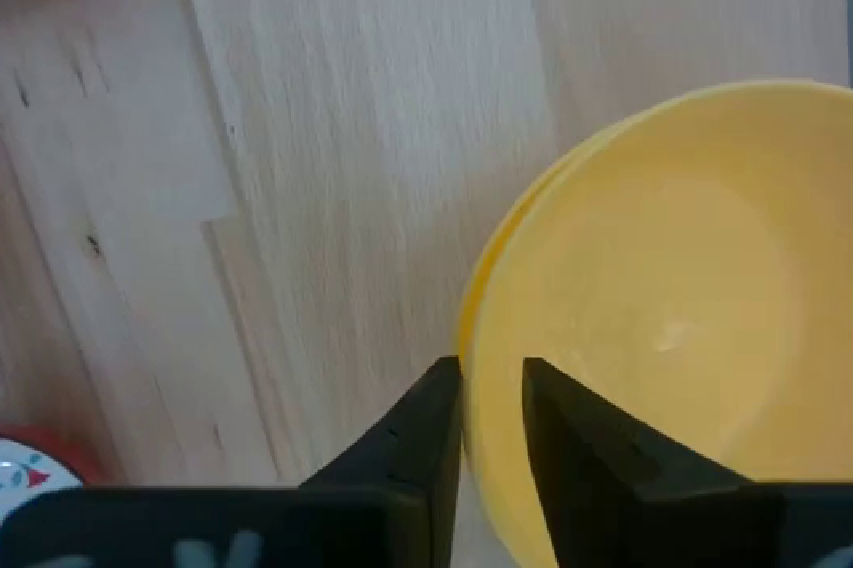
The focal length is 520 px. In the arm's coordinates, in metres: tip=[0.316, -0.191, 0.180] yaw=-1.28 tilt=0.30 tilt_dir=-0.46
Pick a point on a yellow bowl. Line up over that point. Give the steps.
Yellow bowl: at (714, 266)
Going straight down, the gripper lands at: (444, 327)
Error right in the image ≈ 0.066 m
Error up in the image ≈ 0.020 m
Image right, in the arm's axes = (cos(yaw), sin(yaw)) = (cos(-1.28), sin(-1.28)) = (0.287, -0.958)
Image up, in the arm's axes = (-sin(yaw), cos(yaw)) = (0.958, 0.287)
Move = error right * image right + error up * image up = 0.066 * (0.287, -0.958) + 0.020 * (0.958, 0.287) = (0.038, -0.057) m
Target = tip + move = (0.316, -0.191) + (0.038, -0.057) = (0.354, -0.248) m
Distance to move = sqrt(0.038^2 + (-0.057)^2) = 0.069 m
Lined up already (within 0.02 m)? 0.069 >= 0.02, so no
